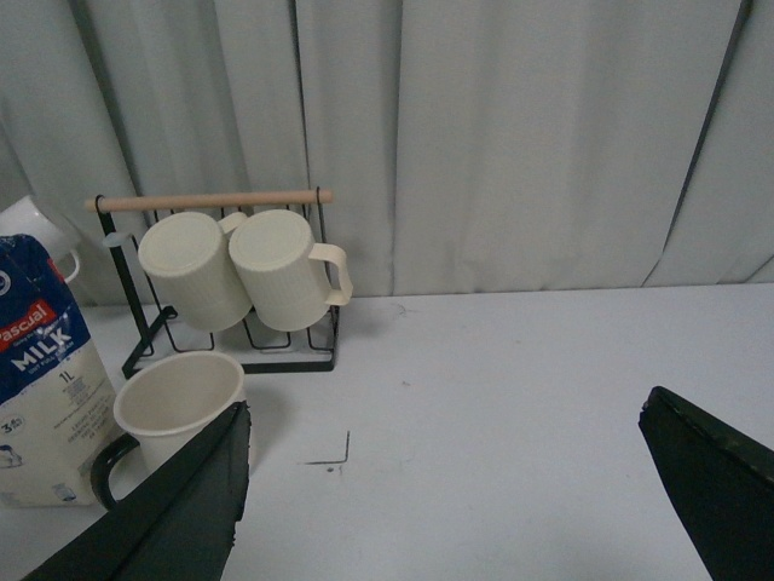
Q: Tell me which way, left or right, the TCP should go for the milk at (42, 387).
A: left
Q: Which direction, left or right, aligns the end effector with the cup at (175, 393)?
A: left
Q: Distance the end effector must still advance to come level with the cup at (175, 393)?
A: 9.3 inches
Q: Is the milk at (42, 387) beyond where the jaws end up after a 12 inches advance along their pointing direction?
A: no
